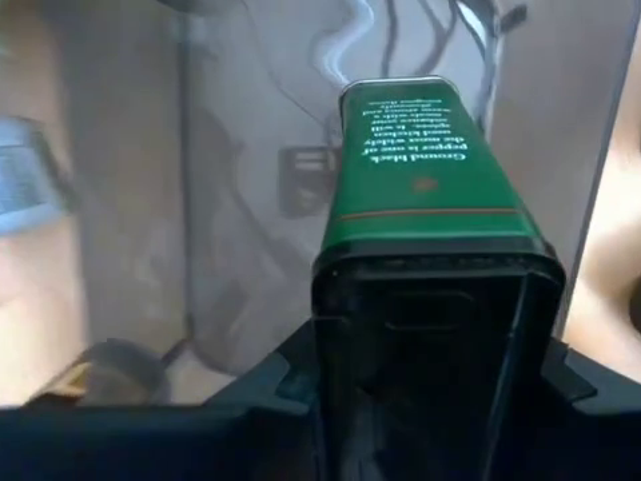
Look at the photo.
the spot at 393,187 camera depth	6.3 cm.
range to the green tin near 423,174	6.6 cm.
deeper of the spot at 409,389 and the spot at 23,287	The spot at 23,287.
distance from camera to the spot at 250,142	18.1 cm.
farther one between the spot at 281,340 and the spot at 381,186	The spot at 281,340.
